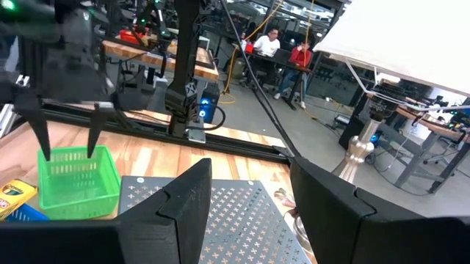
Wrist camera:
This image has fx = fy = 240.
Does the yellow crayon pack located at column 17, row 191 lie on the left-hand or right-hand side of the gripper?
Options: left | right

left

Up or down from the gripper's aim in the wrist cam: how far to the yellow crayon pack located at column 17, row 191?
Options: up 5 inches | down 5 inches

down 5 inches

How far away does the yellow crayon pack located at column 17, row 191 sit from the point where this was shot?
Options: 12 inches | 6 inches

12 inches

